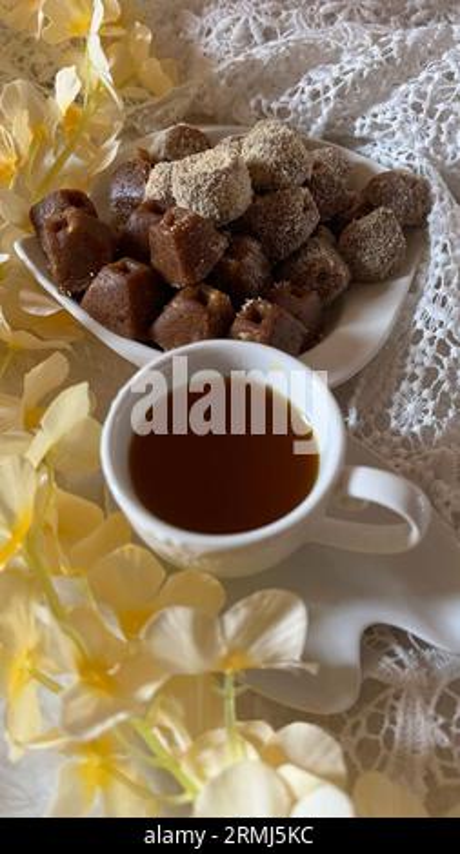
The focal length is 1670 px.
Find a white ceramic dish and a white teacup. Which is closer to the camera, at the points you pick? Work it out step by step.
White ceramic dish: at (344, 327), depth ≈ 65.6 cm
White teacup: at (302, 515), depth ≈ 56.5 cm
Comparison: 56.5 < 65.6
Closer: white teacup
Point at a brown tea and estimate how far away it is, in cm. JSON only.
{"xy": [226, 466], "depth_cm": 59.3}
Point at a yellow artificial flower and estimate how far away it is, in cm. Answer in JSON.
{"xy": [231, 636], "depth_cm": 53.3}
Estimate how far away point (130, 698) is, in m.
0.534
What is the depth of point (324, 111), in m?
0.716
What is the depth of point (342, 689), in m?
0.570
